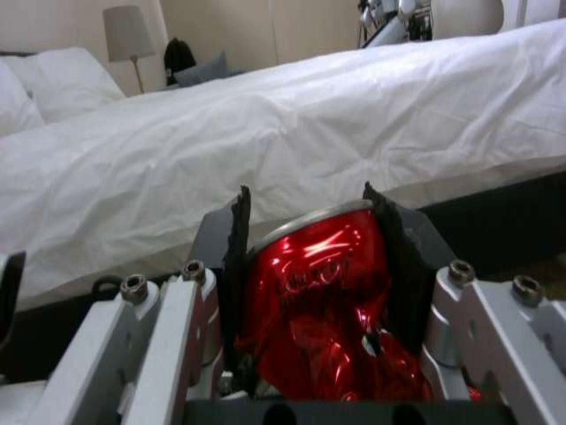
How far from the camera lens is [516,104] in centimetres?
53.4

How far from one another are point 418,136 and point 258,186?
0.998 ft

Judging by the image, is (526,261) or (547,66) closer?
(547,66)

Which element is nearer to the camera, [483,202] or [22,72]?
[483,202]

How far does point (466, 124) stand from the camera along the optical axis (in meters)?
0.534

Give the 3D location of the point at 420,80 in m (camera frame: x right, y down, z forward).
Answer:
(0.248, -0.182, 0.530)

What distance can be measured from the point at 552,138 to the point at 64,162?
0.926m

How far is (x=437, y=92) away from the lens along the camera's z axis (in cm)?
52.9

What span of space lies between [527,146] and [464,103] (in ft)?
0.444

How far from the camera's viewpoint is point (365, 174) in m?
0.532

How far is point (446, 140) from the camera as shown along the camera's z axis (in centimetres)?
53.4

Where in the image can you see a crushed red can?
(324, 296)

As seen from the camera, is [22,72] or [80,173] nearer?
[80,173]

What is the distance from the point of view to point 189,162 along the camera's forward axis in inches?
20.97

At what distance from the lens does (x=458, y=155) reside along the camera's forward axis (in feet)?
1.758

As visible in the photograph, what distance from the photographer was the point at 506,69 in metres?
0.533

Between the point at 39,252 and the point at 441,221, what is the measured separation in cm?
78.0

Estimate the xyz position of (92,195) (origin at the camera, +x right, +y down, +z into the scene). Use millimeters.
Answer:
(-361, -24, 530)
